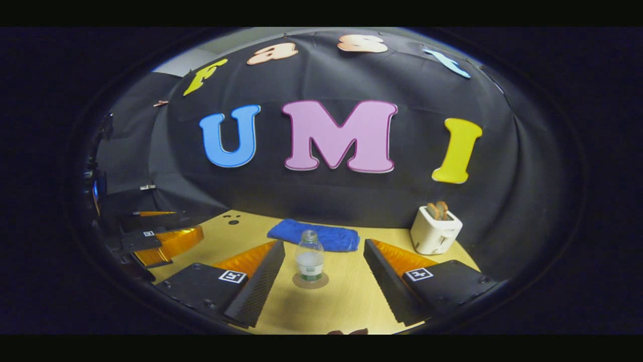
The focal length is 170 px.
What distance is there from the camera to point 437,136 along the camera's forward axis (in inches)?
18.46

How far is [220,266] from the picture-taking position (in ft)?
0.286

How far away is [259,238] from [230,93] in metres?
0.677

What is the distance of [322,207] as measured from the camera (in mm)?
672

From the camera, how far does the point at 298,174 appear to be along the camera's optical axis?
62.2 cm

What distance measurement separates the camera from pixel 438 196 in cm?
55.5

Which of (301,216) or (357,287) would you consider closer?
(357,287)

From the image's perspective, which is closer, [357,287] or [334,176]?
[357,287]

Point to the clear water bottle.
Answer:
[310, 261]

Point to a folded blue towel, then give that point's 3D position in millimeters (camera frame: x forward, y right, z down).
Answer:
(339, 239), at (581, 65, 235)

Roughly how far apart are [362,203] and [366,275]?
32.5cm

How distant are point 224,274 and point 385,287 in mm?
113

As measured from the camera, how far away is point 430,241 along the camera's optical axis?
426 mm

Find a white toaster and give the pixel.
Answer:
[434, 231]

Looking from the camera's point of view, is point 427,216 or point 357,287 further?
point 427,216

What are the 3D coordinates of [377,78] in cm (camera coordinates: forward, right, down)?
(43.7, 20.1, -44.1)

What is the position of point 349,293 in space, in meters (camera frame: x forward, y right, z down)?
(0.331, 0.073, 0.330)

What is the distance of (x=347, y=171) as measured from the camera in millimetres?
590

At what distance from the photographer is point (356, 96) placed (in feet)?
1.574

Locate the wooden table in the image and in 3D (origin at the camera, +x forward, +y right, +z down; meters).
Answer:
(351,296), at (0.319, 0.077, 0.333)

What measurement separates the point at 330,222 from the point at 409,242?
36.9 cm
